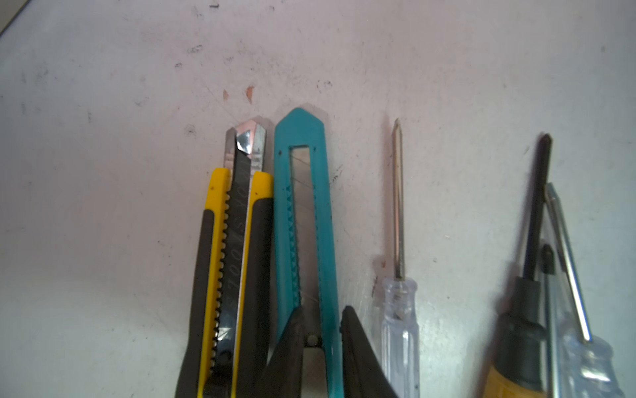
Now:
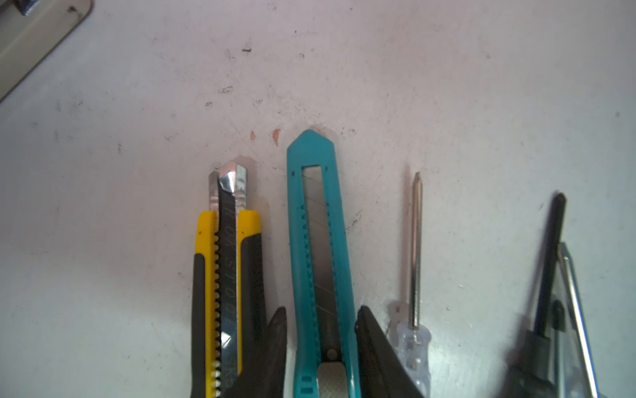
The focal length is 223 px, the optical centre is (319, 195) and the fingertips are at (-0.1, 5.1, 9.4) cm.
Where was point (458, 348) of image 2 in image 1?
[447, 300]
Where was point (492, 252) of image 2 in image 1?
[478, 200]
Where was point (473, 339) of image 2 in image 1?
[462, 290]
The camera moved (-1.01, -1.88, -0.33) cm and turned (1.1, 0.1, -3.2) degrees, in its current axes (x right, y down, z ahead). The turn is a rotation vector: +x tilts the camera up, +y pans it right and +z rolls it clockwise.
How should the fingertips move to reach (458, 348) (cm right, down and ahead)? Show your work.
In image 1: (447, 300)
Lens distortion: small
With the camera's turn undone = (447, 300) rotated by (-1.1, -0.1, 3.2) degrees = (441, 312)
Shift in y = 312 - 348 = -36 px
Pixels from centre = 312 - 195 = 117 px
Depth = (focal length * move down - pixels from centre * move ahead) / shift = (223 * (-1.88) - 117 * (-0.33)) / (-36) = (-419.24 - (-38.61)) / (-36) = -380.63 / (-36) = 10.6 cm
Right of the camera: about 6.6 cm
Down from the camera: about 6.8 cm
From the fingertips = (right, down, depth) - fingertips = (6.6, 6.8, 10.6) - (-0.1, 5.1, 9.4) = (6.7, 1.7, 1.2) cm
Between the fingers? no
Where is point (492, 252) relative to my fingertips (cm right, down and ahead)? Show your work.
In image 1: (478, 200)
Lens distortion: small
With the camera's turn undone = (478, 200) rotated by (-1.1, -0.1, 3.2) degrees = (477, 213)
Shift in y = 213 - 252 = -39 px
Pixels from centre = 213 - 195 = 18 px
Depth = (focal length * move down - pixels from centre * move ahead) / shift = (223 * (-1.88) - 18 * (-0.33)) / (-39) = (-419.24 - (-5.94)) / (-39) = -413.3 / (-39) = 10.6 cm
Right of the camera: about 8.2 cm
Down from the camera: about 2.5 cm
From the fingertips = (right, down, depth) - fingertips = (8.2, 2.5, 10.6) - (-0.1, 5.1, 9.4) = (8.3, -2.6, 1.2) cm
Between the fingers? no
